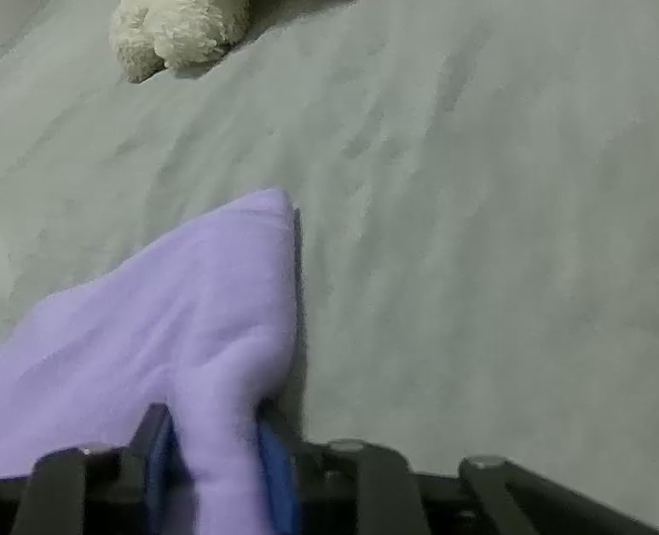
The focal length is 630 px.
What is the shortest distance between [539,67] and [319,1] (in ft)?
0.533

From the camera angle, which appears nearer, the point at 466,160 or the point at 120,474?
the point at 120,474

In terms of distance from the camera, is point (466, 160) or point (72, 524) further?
point (466, 160)

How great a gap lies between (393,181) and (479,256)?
1.79 inches

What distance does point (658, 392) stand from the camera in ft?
0.354

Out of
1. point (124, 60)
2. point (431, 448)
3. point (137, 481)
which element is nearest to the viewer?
point (137, 481)

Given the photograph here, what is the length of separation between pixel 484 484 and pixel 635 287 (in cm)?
6.5

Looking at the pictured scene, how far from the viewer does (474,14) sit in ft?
0.756

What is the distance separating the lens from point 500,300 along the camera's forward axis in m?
0.142

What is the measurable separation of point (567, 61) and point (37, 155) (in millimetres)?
358

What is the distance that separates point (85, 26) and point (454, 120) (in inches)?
25.01

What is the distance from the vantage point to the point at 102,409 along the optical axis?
14.9cm

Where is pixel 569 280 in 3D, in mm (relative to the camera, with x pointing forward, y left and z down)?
(135, -54, 3)

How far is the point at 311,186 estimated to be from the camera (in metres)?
0.206

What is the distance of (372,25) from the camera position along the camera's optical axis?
26.5 centimetres

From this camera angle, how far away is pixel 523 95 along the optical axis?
0.602ft

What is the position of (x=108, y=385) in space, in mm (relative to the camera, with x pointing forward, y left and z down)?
(153, 56, 31)

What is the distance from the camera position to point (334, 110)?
0.761ft

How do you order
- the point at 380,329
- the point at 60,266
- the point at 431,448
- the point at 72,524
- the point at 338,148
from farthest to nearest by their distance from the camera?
the point at 60,266 > the point at 338,148 > the point at 380,329 > the point at 431,448 > the point at 72,524

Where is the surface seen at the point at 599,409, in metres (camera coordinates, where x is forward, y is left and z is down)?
(0.112, -0.053, 0.027)

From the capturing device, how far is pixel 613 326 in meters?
0.122

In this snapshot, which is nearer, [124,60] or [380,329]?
[380,329]

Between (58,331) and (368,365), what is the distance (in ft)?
0.316
